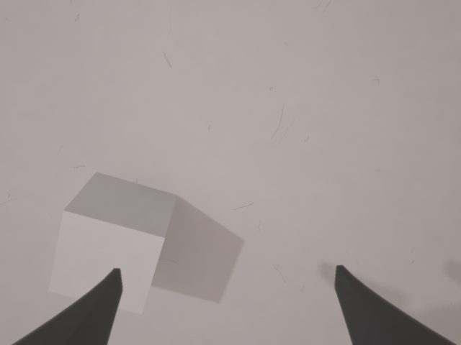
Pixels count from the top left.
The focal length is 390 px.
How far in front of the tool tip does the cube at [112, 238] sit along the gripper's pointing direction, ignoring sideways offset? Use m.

0.072 m.

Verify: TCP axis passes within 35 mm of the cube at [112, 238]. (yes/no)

No.

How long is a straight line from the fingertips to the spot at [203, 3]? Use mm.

169 mm.

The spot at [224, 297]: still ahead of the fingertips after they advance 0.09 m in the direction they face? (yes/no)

Yes.

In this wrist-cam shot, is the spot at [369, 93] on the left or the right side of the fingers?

Right.

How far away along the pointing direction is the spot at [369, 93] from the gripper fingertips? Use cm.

12.9 cm.

